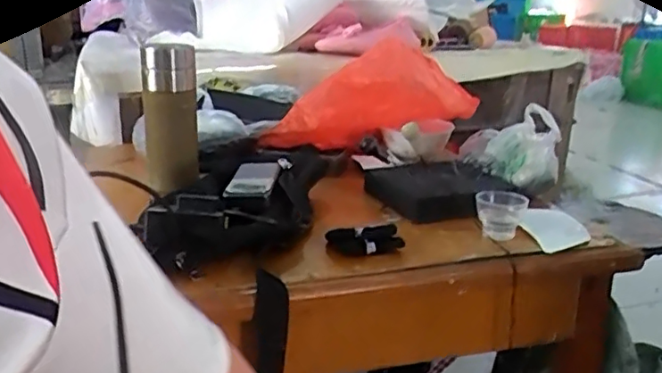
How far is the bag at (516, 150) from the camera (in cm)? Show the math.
Edges: (458, 156), (557, 157)
True size: about 13.2 cm
Apparent size = sqrt((557 - 458)^2 + (157 - 156)^2) = 99 px
Focal length: about 600 px
Distance = focal length * true size / apparent size = 600 * 13.2 / 99 = 80.0 cm
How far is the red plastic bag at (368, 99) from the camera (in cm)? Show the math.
Edges: (258, 142), (463, 88)
True size: about 32.8 cm
Apparent size = sqrt((463 - 258)^2 + (142 - 88)^2) = 212 px
Distance = focal length * true size / apparent size = 600 * 32.8 / 212 = 92.8 cm
